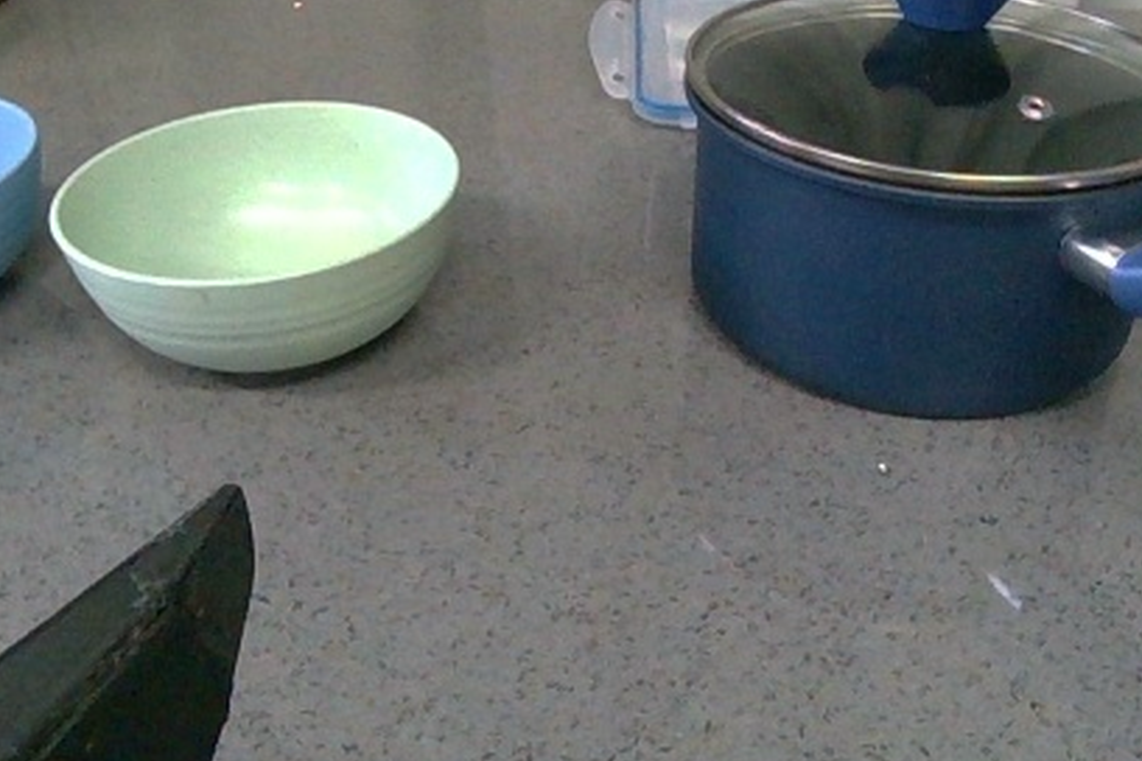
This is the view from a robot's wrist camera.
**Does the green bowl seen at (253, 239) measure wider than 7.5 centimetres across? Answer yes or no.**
yes

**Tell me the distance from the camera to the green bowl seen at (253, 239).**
42.5 centimetres

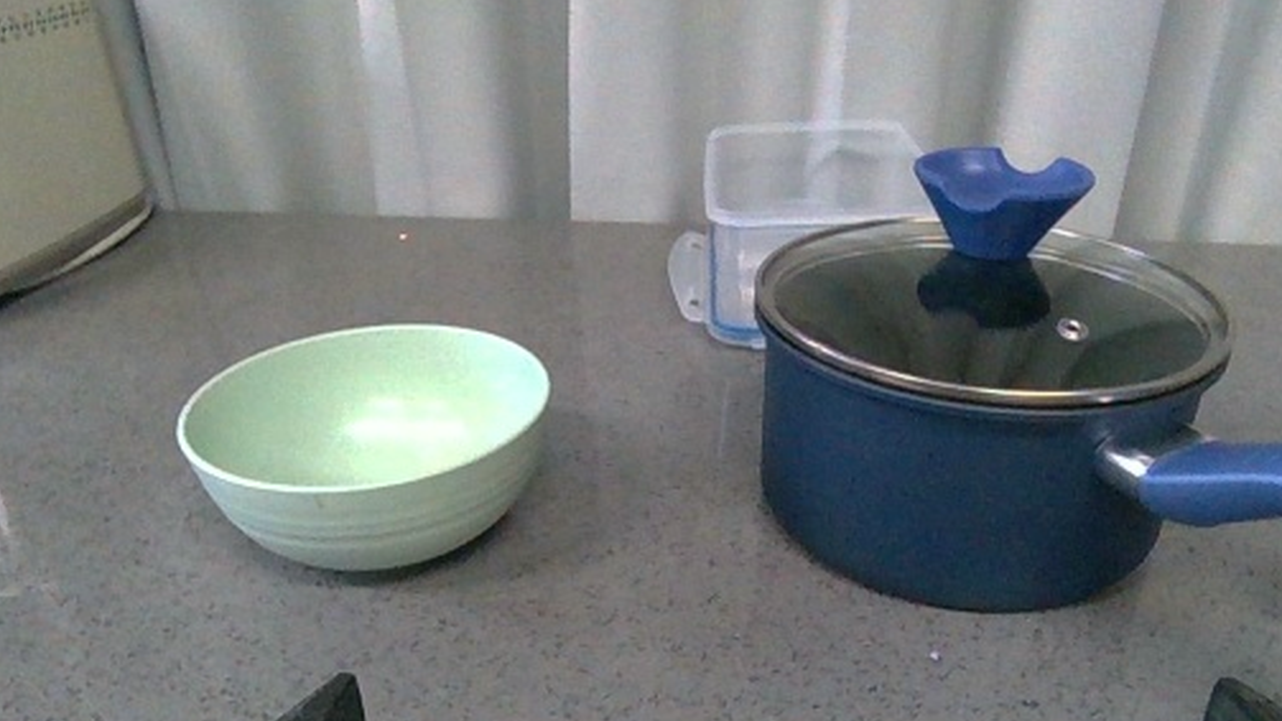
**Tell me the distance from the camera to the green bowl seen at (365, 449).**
42.6 centimetres

